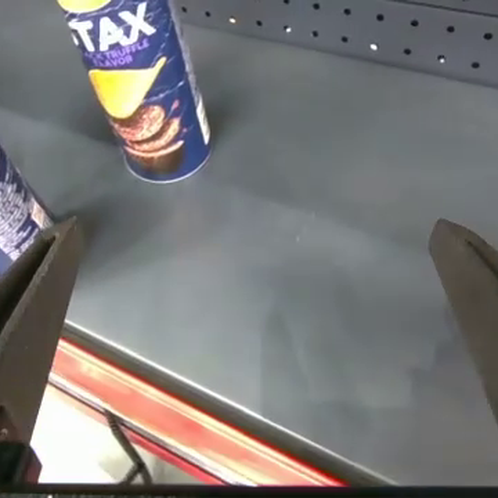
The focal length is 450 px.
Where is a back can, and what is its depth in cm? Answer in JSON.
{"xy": [125, 29], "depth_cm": 21.9}
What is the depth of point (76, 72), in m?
0.406
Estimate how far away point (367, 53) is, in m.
0.362
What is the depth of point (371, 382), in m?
0.235
